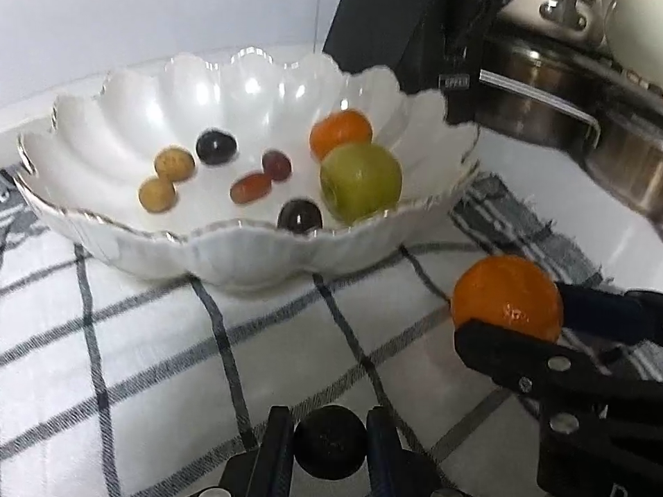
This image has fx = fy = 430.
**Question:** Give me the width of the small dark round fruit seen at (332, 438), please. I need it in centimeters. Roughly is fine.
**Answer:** 2

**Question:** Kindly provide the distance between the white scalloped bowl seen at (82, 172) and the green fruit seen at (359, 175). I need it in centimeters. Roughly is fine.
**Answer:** 18

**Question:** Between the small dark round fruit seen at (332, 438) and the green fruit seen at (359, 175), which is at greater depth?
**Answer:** green fruit

